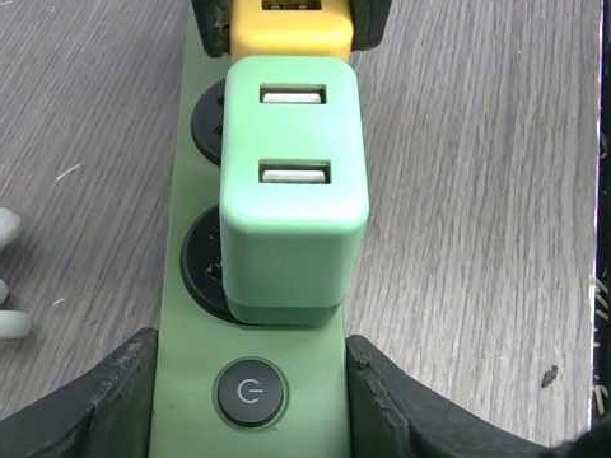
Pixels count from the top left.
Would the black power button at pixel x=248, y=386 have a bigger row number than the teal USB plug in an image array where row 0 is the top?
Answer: yes
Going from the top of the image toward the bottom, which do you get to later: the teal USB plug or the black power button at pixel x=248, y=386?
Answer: the black power button
